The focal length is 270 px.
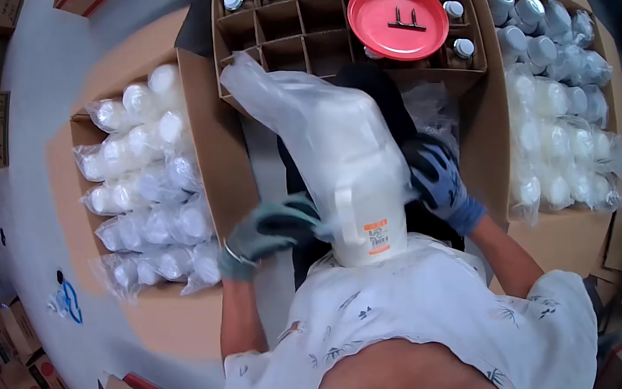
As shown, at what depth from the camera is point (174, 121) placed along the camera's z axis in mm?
624

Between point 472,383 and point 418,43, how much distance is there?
0.647 metres

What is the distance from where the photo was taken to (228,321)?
0.351m

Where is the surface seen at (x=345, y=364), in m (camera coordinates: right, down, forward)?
(0.029, 0.134, 0.186)

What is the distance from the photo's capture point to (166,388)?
4.209 feet

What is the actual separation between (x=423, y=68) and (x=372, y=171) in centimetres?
47.5

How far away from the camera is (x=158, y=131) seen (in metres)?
0.635

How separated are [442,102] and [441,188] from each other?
1.462 ft

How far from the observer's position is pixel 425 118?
689 mm

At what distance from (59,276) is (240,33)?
6.586 feet

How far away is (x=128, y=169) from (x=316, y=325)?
0.761m

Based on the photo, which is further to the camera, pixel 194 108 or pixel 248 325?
pixel 194 108

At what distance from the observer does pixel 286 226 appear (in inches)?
12.82

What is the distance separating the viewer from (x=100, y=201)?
712mm

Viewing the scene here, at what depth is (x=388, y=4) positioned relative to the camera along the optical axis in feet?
1.745

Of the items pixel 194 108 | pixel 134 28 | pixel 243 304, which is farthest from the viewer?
pixel 134 28

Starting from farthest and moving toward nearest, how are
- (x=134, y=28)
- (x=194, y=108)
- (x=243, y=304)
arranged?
1. (x=134, y=28)
2. (x=194, y=108)
3. (x=243, y=304)

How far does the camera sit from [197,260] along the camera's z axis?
0.715 meters

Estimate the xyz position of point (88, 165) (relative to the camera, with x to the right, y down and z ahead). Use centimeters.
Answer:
(-74.2, -10.3, 68.7)

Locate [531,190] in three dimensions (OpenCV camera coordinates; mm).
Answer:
(554, -15, 522)

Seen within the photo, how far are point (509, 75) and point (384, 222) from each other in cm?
52.8

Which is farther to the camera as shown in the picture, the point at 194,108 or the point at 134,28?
the point at 134,28
